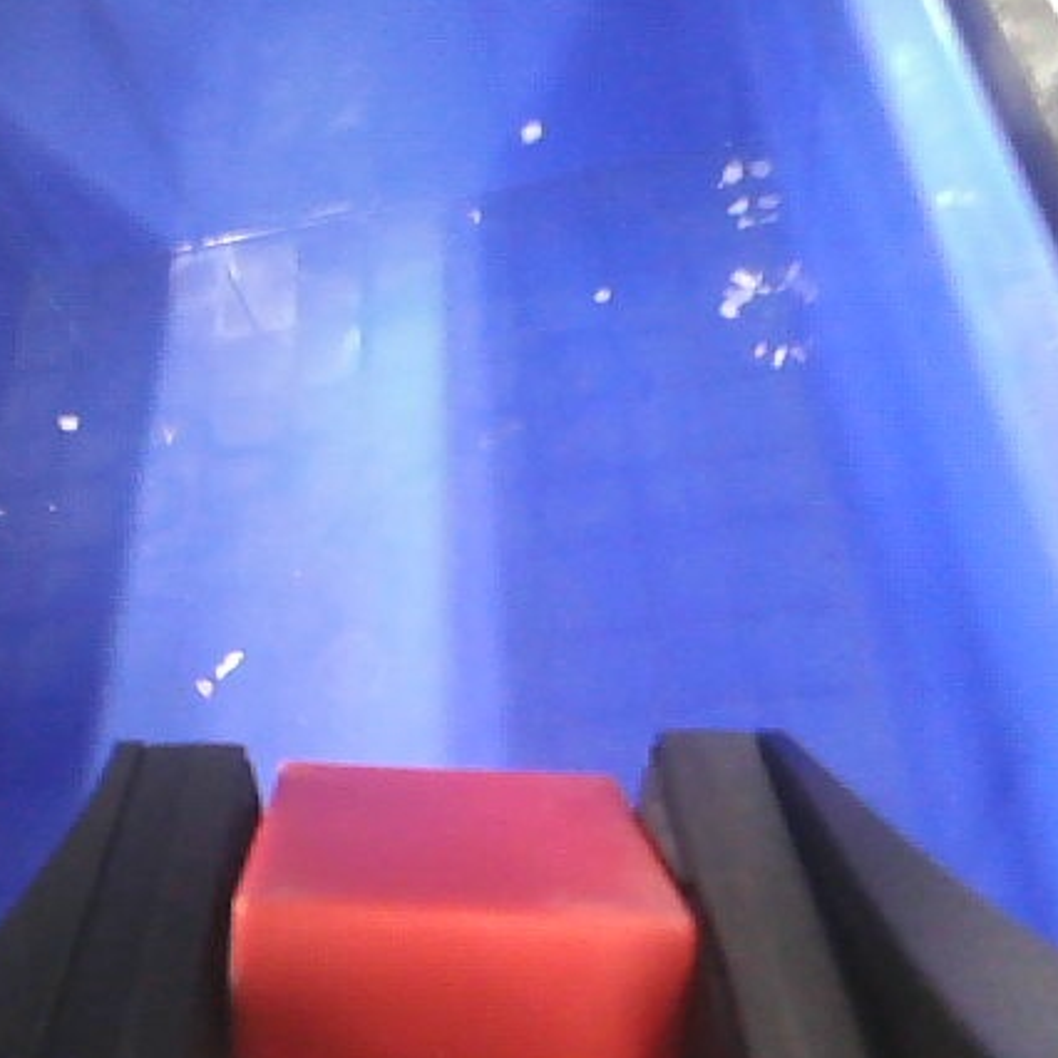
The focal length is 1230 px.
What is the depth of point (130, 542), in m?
0.451
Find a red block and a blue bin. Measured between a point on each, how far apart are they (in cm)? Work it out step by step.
Red block: at (465, 944), depth ≈ 8.2 cm
Blue bin: at (532, 353), depth ≈ 46.4 cm
Gap across the image ≈ 8.6 cm
Depth gap = 46.4 - 8.2 = 38.2 cm
Straight-line distance = √(gap across the image² + depth gap²) = √(8.6² + 38.2²) = 39.2 cm
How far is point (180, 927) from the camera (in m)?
0.082
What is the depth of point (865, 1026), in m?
0.075
